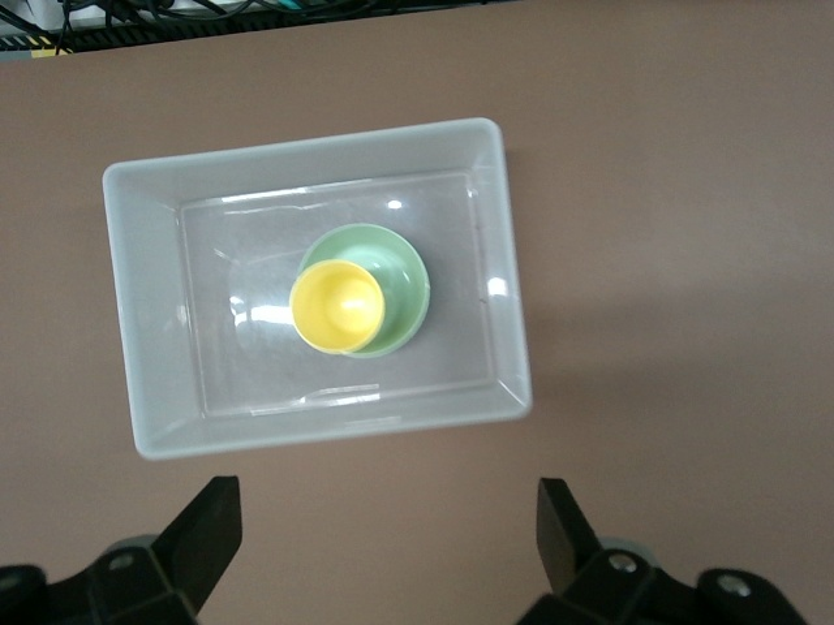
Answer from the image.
- the tub at pixel [154, 327] width across (millimeters): 323
- the tub at pixel [154, 327] depth (millimeters): 443
